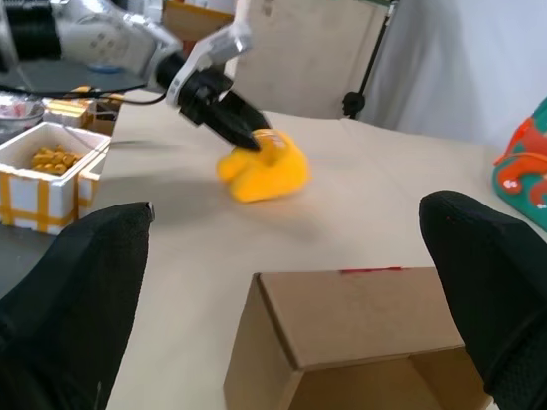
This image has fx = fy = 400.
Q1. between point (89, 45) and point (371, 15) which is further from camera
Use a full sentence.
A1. Of point (89, 45) and point (371, 15), the more distant from the viewpoint is point (371, 15).

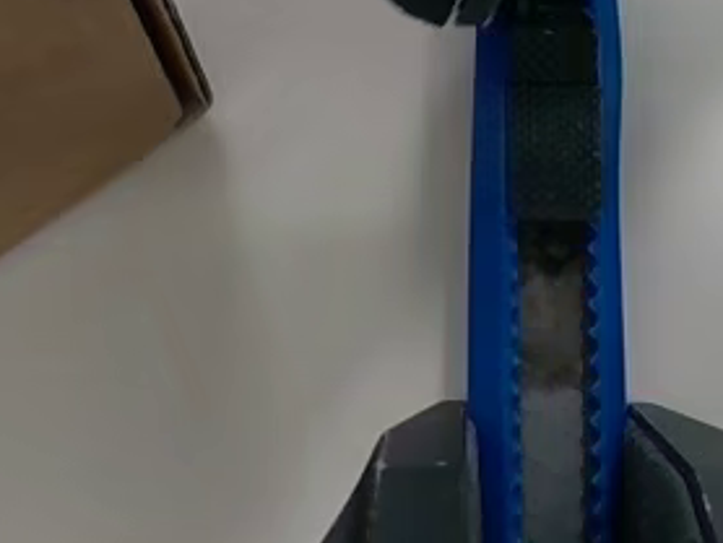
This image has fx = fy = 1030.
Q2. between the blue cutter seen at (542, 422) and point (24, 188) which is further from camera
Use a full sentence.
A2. Of the blue cutter seen at (542, 422) and point (24, 188), the more distant from the viewpoint is point (24, 188).

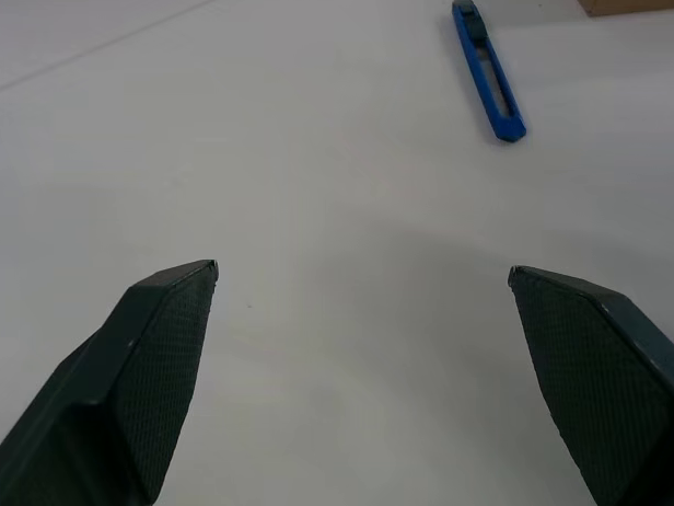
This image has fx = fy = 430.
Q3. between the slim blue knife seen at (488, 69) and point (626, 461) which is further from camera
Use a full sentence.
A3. Of the slim blue knife seen at (488, 69) and point (626, 461), the more distant from the viewpoint is the slim blue knife seen at (488, 69).

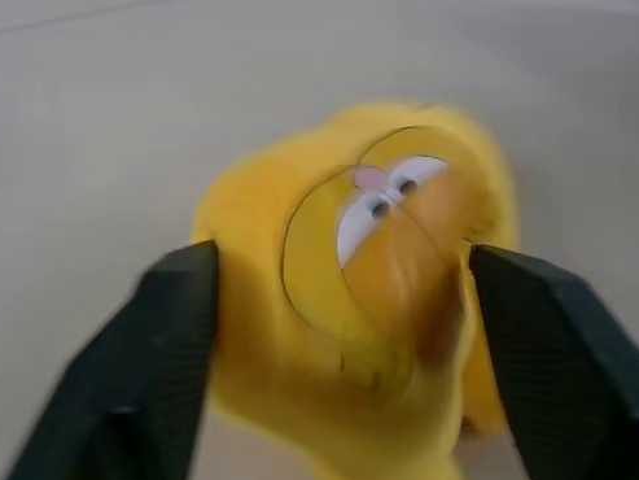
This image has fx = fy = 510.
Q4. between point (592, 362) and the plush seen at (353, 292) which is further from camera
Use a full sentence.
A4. Of point (592, 362) and the plush seen at (353, 292), the more distant from the viewpoint is the plush seen at (353, 292).

